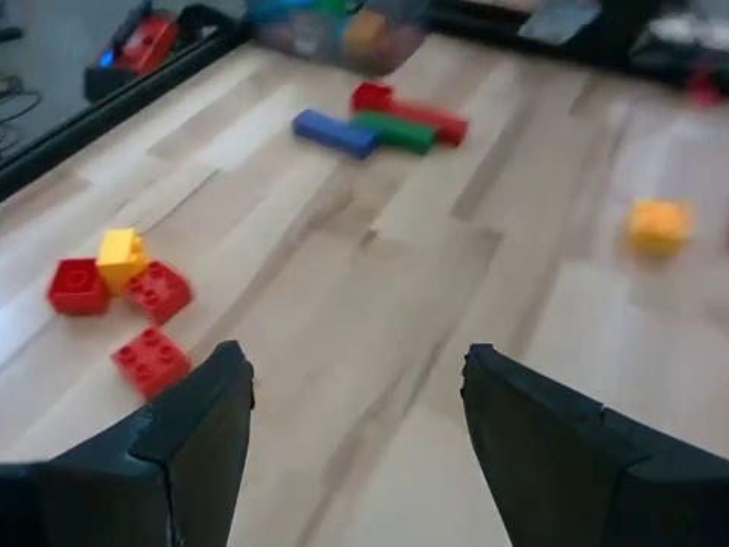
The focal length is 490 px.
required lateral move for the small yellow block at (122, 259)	Left.
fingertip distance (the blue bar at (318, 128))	35.4 centimeters.
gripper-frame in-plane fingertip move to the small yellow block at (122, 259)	13.3 centimeters to the left / 3.9 centimeters down.
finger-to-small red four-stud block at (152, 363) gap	19.8 centimeters.
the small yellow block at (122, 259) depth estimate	31.1 centimeters.
